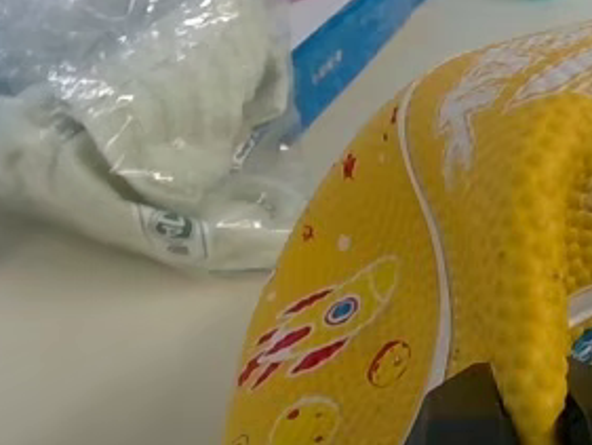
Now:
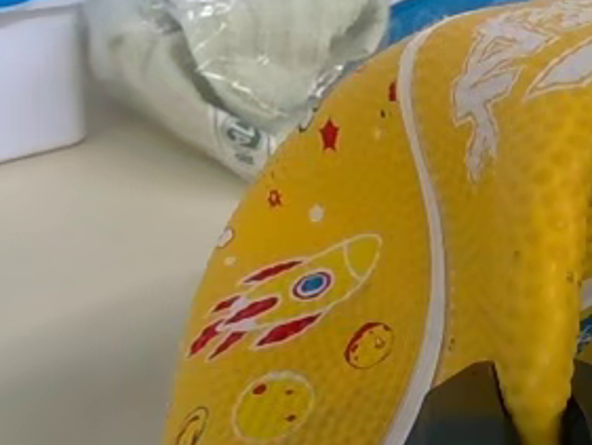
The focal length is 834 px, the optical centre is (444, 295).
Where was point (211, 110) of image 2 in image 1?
[134, 208]
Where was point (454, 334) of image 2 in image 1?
moved
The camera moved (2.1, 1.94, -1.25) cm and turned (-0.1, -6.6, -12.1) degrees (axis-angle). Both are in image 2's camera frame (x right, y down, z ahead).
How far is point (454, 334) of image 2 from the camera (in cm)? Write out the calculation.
In image 1: it moved, so can't triangulate
Depth by eye: about 10.4 cm
